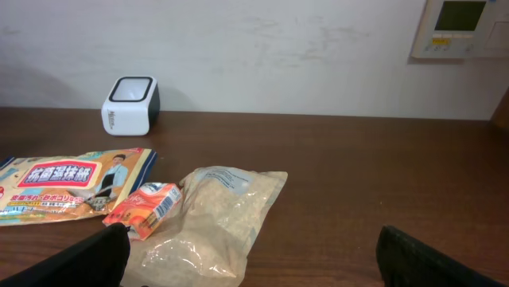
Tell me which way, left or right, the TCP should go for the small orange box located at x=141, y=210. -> Left.
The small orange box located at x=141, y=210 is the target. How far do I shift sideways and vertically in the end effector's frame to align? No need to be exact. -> Left: 5 inches, down: 4 inches.
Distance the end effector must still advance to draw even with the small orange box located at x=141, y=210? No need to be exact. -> 6 inches.
